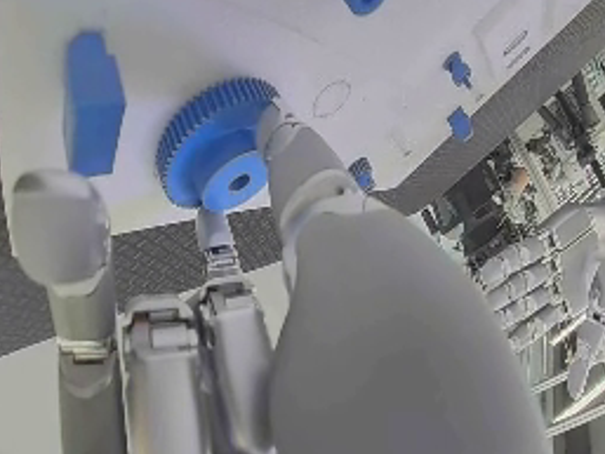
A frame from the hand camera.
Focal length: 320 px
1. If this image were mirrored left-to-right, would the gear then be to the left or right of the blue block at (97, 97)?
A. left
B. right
A.
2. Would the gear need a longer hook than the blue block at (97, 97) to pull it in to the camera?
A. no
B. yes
B.
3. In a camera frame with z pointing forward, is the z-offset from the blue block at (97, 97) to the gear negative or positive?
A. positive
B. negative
A.
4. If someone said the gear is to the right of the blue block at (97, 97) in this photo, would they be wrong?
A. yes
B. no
B.
